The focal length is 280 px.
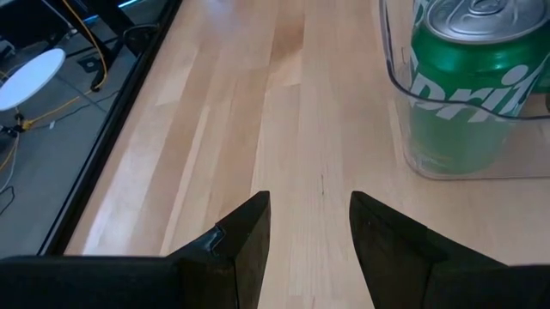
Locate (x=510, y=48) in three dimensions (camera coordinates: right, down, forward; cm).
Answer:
(11.1, -5.2, 13.1)

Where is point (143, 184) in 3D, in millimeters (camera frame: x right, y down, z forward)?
(-168, 33, 347)

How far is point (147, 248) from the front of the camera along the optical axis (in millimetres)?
293

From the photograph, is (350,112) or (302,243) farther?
(350,112)

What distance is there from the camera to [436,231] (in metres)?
0.207

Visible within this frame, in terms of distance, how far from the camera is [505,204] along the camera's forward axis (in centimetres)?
20.0

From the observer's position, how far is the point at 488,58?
13.4 centimetres

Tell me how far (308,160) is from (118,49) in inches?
121.44

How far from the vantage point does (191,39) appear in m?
0.497

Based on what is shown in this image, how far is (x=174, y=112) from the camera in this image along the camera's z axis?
401mm

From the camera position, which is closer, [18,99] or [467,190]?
[467,190]

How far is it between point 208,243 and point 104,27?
3.405 meters

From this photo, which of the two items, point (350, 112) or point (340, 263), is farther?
point (350, 112)

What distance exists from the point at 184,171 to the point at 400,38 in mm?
299

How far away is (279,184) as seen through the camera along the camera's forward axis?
0.907 feet

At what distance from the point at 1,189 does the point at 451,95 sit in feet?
9.994

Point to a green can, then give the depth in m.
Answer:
[470,81], 0.143 m

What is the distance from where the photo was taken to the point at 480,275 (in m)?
0.043
